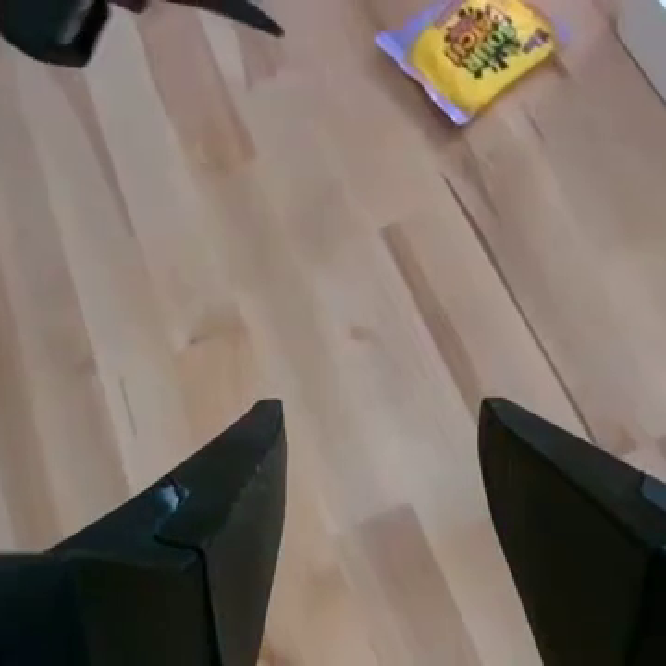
<question>need to line up on the yellow packet at column 474, row 43, how much each way
A: left 63 millimeters, then down 88 millimeters
B: right 63 millimeters, then down 88 millimeters
C: right 63 millimeters, then up 88 millimeters
D: left 63 millimeters, then up 88 millimeters</question>
<answer>C</answer>
<question>The yellow packet at column 474, row 43: still ahead of the fingertips after they advance 500 millimeters in the direction they face?
A: Yes
B: No</question>
<answer>B</answer>
